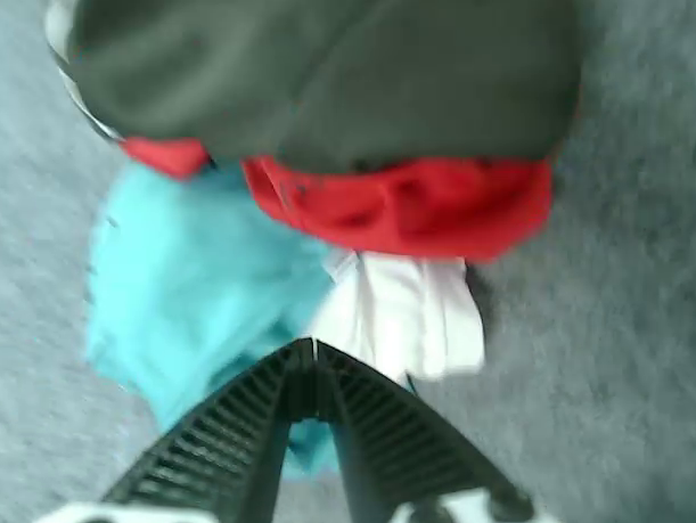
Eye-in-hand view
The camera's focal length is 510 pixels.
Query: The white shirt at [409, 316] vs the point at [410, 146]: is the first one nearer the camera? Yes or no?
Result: No
